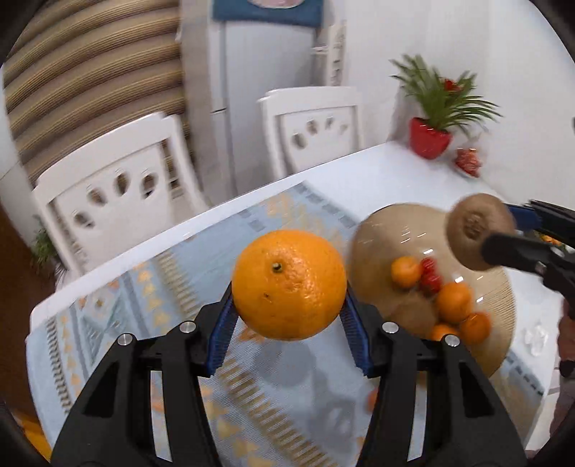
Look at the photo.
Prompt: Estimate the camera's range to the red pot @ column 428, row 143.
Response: 22.0 in

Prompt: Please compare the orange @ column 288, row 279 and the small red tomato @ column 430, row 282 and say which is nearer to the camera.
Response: the orange

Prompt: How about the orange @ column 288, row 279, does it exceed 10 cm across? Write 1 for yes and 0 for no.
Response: 0

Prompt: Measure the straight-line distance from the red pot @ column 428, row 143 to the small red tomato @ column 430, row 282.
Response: 20.6 in

